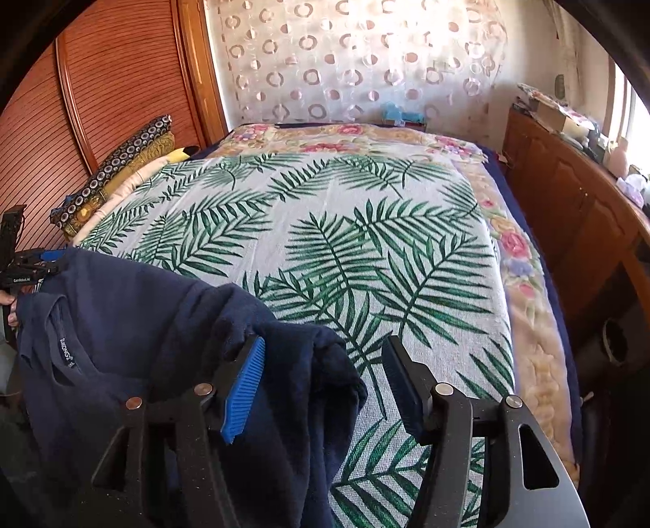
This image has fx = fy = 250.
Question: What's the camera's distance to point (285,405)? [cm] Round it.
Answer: roughly 10 centimeters

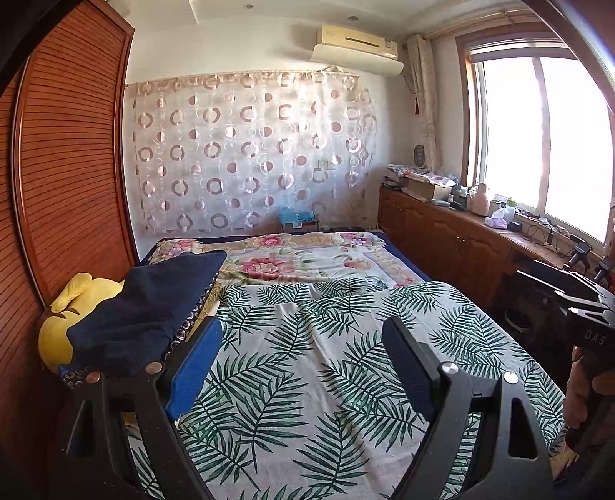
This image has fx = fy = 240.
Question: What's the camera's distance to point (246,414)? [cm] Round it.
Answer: roughly 22 centimeters

